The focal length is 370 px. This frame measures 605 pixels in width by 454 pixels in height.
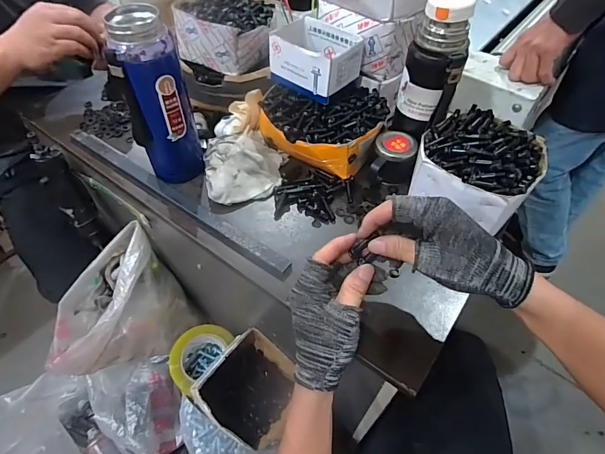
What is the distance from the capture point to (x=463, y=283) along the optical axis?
32.2 centimetres

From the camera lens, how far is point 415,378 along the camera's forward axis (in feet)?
1.271

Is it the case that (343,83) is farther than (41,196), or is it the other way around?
(41,196)

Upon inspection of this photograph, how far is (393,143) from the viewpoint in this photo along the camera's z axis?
54.0cm

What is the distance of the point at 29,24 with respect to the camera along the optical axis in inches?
23.57

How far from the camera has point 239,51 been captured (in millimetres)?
607

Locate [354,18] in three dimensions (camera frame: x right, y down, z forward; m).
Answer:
(0.076, -0.307, 0.546)

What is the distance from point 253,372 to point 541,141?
55.4cm

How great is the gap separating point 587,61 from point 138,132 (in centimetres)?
88.5

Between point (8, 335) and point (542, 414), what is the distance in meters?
1.475

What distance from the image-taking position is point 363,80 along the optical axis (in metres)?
0.594

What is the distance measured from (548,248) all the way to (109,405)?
121.2 centimetres

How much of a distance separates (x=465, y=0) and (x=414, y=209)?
282 mm

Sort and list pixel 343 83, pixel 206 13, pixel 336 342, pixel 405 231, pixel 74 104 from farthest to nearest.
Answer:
pixel 74 104 → pixel 206 13 → pixel 343 83 → pixel 405 231 → pixel 336 342

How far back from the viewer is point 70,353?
2.064 ft

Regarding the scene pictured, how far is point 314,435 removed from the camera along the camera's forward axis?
1.165ft

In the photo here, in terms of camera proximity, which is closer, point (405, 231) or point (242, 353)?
point (405, 231)

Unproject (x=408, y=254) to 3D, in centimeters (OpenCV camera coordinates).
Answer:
(10.1, 2.6, 35.3)

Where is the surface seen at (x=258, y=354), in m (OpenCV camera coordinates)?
(-0.076, 0.221, 0.646)

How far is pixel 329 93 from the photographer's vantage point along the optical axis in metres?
0.533

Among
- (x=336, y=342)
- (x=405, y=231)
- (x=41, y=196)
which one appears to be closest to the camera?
(x=336, y=342)

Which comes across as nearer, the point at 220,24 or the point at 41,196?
the point at 220,24

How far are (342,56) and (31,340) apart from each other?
112.8cm
